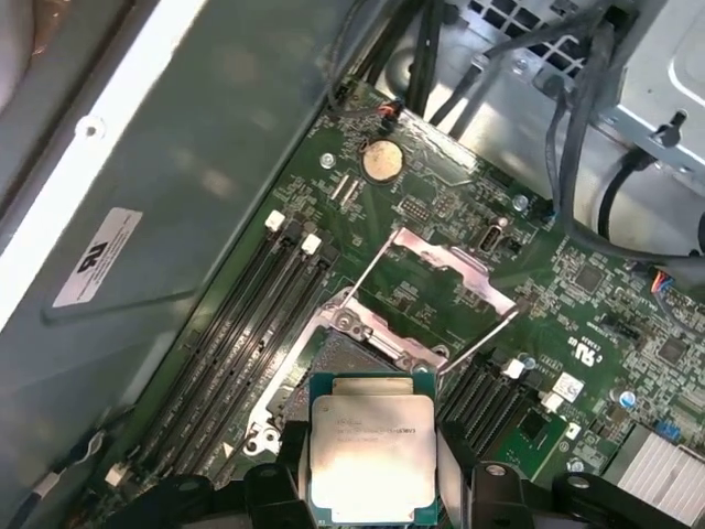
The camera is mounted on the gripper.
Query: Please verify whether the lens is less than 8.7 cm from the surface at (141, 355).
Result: no
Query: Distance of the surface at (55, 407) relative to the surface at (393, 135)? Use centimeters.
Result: about 18.5 cm
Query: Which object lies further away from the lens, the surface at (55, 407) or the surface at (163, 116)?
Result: the surface at (55, 407)
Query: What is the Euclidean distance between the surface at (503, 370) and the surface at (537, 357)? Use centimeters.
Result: about 2.9 cm
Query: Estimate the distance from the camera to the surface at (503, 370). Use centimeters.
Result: about 20.9 cm
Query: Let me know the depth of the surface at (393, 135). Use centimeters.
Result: about 22.3 cm
